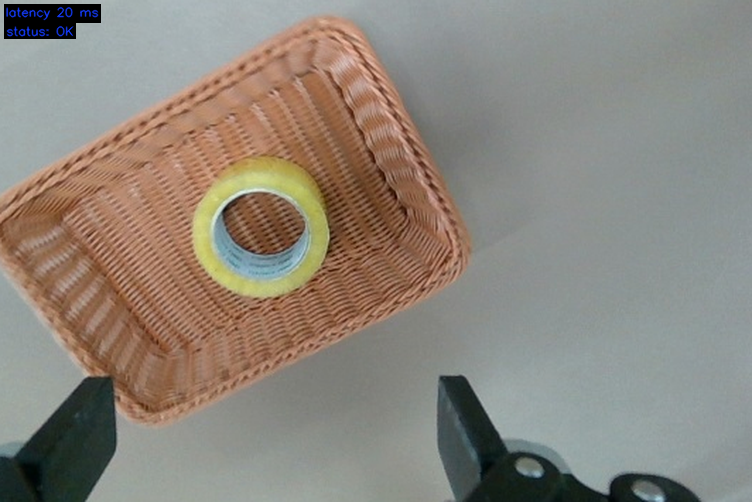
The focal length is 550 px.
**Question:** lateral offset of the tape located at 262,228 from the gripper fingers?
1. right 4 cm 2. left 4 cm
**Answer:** 2.

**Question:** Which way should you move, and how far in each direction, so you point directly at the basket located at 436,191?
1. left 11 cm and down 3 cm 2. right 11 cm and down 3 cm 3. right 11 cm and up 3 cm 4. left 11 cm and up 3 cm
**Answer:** 3.

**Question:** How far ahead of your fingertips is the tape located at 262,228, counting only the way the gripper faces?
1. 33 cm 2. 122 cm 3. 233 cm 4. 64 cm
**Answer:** 1.

